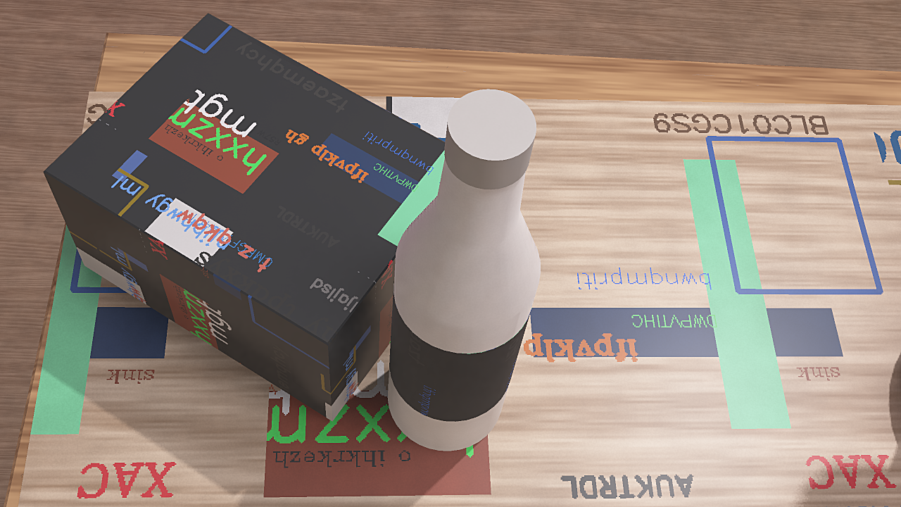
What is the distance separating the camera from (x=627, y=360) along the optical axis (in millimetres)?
577

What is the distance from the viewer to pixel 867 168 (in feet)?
2.15

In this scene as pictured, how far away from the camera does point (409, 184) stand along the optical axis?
1.692 feet

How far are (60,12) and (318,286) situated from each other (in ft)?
4.65

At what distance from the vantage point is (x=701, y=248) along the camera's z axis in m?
0.62

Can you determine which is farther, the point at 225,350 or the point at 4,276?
the point at 4,276

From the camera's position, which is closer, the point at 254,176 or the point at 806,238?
the point at 254,176

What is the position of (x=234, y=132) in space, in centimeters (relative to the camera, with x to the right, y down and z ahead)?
(-10.5, -5.9, 52.4)

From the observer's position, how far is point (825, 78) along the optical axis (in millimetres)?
690

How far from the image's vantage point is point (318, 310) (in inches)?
18.80

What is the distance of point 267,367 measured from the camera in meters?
0.54

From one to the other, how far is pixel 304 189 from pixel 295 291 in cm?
5.5

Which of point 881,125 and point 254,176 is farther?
point 881,125

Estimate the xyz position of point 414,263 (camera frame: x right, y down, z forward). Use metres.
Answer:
(-0.014, 0.004, 0.421)

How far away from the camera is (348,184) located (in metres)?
0.51

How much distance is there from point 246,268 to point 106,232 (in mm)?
83

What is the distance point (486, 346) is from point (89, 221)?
21.4 cm
